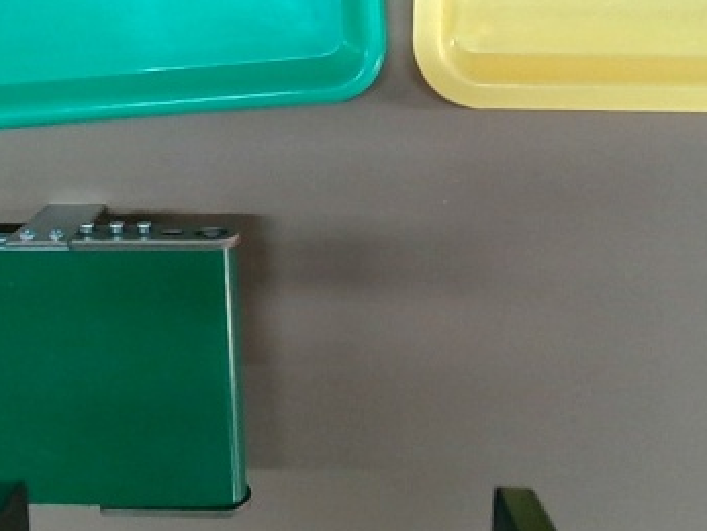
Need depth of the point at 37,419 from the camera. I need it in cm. ~41.7 cm
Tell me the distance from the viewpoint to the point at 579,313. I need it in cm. ~47.2 cm
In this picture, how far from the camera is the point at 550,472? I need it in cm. ~51.2 cm
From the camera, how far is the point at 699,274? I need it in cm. ~46.3 cm
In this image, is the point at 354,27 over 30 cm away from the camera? yes
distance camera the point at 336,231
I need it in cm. ~45.3 cm
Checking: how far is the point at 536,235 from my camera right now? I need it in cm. ~45.4 cm
